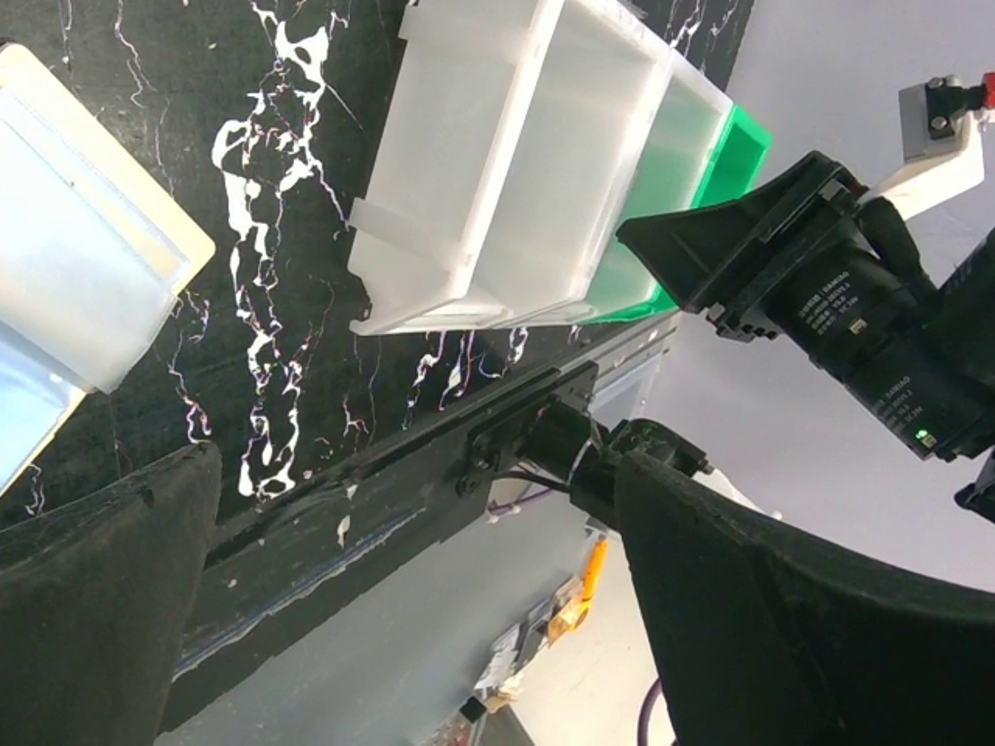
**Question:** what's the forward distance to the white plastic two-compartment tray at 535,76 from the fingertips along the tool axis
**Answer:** About 189 millimetres

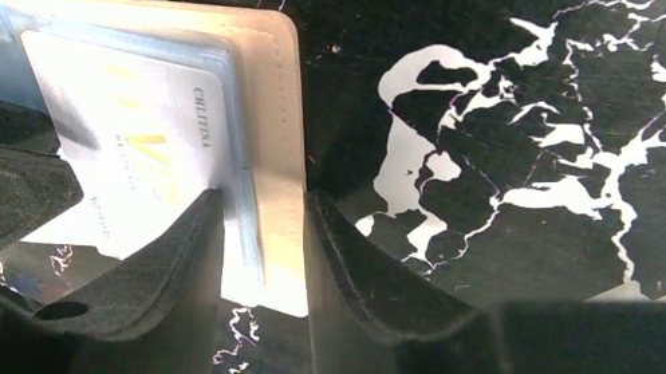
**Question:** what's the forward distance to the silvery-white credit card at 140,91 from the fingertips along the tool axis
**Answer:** About 13 millimetres

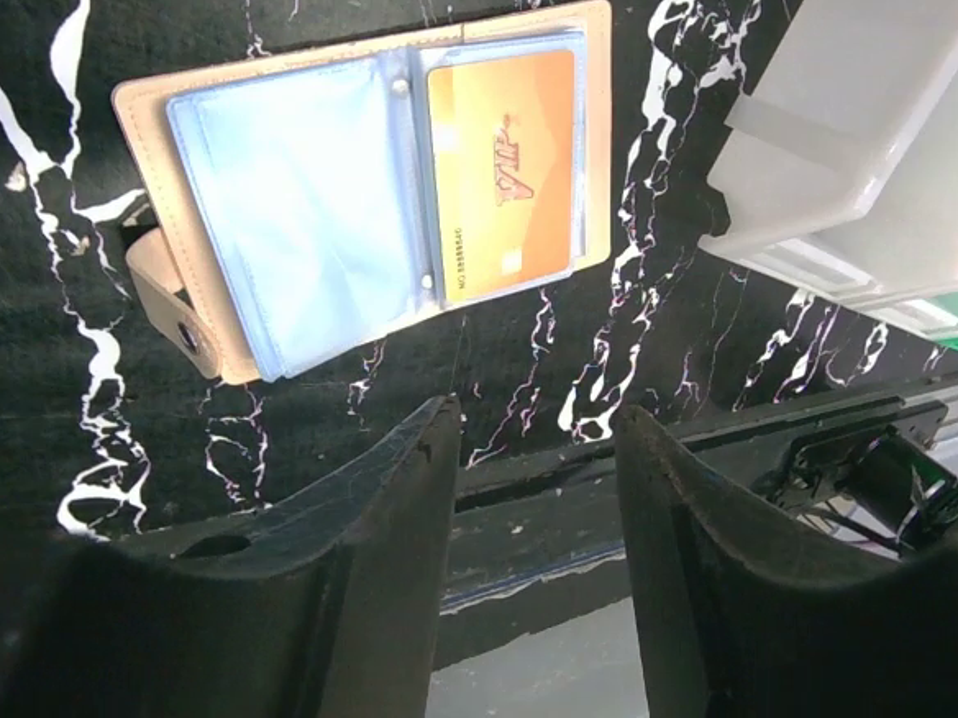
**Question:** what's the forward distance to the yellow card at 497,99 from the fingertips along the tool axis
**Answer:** About 129 millimetres

